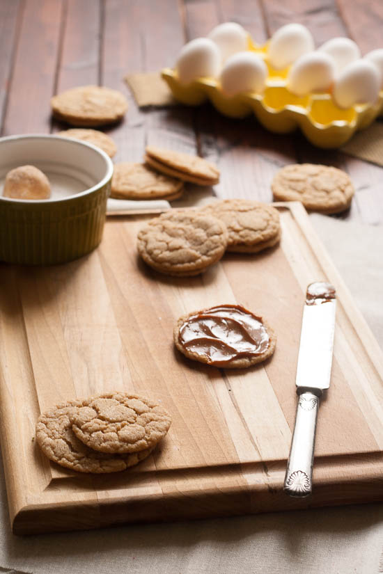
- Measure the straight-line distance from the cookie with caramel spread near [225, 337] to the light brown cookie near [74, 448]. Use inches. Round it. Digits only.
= 5
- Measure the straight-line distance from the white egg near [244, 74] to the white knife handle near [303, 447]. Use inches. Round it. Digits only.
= 19
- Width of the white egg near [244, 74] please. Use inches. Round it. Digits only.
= 2
